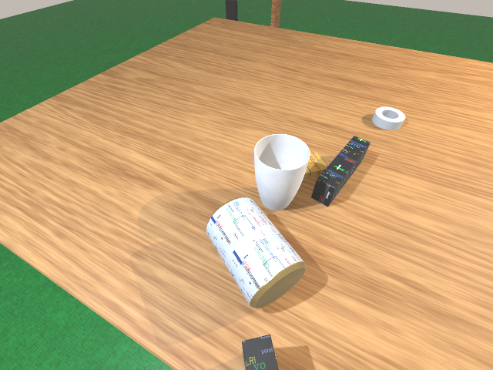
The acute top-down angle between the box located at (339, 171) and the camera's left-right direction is 51°.
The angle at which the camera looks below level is 48°.
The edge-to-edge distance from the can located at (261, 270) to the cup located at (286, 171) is 2.3 cm.
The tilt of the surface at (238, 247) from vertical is 55°.
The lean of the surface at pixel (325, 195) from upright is 0°.
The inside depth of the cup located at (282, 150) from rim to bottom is 9.1 cm.
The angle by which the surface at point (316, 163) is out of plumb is 90°.
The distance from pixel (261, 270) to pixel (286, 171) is 11.9 cm.
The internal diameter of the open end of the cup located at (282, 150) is 6.9 cm.
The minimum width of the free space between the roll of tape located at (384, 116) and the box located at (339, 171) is 12.4 cm.
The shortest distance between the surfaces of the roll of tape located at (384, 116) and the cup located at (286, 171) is 26.8 cm.
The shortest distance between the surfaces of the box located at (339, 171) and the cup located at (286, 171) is 2.4 cm.
